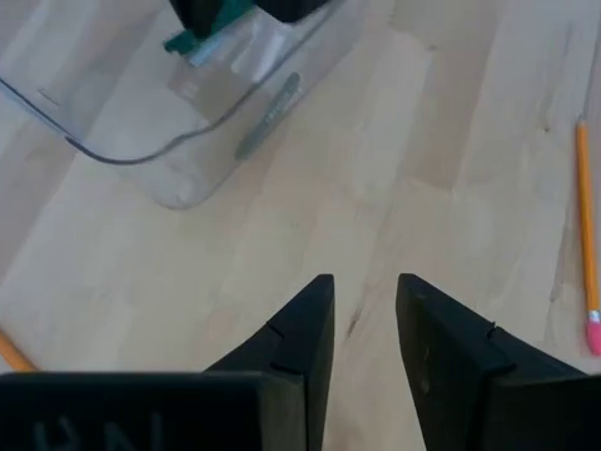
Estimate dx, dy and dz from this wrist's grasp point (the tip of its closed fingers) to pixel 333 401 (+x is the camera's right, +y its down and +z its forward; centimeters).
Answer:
(0.5, 9.8, 16.2)

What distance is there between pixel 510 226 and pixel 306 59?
0.218 metres

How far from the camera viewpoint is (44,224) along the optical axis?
30.2 centimetres

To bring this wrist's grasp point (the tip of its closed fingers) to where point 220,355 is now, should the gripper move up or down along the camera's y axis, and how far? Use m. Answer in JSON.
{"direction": "down", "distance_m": 0.068}

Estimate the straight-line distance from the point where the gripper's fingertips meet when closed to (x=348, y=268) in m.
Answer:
0.190

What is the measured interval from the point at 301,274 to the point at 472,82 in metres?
0.227

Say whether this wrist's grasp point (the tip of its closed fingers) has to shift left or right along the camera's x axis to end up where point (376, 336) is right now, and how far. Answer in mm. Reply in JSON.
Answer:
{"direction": "right", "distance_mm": 36}

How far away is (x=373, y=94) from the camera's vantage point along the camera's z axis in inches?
13.38

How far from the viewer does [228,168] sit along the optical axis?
0.317m

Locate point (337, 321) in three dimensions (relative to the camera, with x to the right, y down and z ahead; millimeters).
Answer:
(27, 68, 286)

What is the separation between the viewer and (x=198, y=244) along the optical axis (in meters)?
0.300

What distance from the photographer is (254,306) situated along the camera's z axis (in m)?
0.288

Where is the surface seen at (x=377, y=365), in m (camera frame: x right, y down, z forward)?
(0.054, 0.097, 0.278)

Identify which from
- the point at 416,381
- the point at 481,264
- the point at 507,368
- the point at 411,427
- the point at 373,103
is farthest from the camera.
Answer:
the point at 373,103

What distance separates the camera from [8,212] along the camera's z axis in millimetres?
304

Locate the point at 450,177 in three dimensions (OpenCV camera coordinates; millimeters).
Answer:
(121, -39, 320)

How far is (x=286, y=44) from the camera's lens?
35.1 centimetres

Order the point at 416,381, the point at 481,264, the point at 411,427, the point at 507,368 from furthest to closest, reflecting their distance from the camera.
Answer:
the point at 481,264 > the point at 411,427 > the point at 416,381 > the point at 507,368

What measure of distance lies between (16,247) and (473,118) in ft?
1.198

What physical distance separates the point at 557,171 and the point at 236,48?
11.42 inches

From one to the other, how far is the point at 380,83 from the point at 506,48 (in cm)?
12.8

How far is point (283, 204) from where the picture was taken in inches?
12.21

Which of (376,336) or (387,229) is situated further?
(387,229)

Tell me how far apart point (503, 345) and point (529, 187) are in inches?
11.85

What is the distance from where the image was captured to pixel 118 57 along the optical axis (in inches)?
13.54

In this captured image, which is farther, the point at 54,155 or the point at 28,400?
the point at 54,155

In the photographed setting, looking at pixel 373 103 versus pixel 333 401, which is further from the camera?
pixel 373 103
